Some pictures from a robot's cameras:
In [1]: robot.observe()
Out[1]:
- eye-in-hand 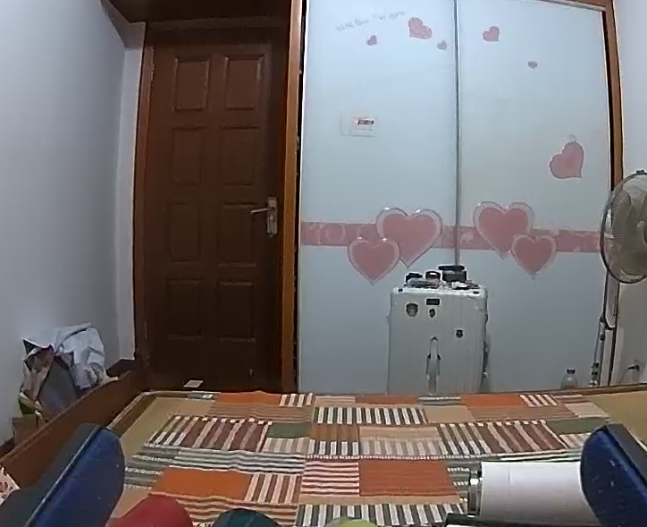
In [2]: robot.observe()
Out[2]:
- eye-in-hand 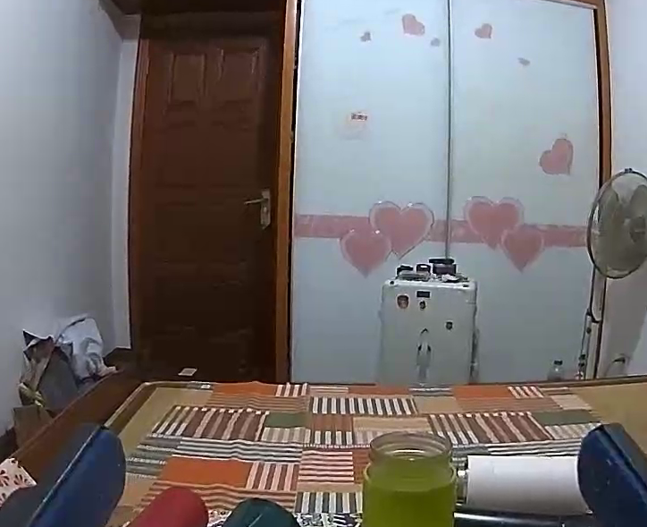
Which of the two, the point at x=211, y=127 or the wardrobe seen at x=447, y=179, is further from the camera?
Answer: point at x=211, y=127
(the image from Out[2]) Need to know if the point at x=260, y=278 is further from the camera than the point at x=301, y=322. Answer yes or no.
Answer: yes
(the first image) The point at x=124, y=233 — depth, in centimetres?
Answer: 299
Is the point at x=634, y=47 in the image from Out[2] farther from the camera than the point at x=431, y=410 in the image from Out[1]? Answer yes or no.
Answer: yes
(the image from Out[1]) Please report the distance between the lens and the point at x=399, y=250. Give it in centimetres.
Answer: 239
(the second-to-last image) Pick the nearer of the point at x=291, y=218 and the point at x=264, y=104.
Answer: point at x=291, y=218
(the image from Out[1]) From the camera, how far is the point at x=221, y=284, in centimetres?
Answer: 300
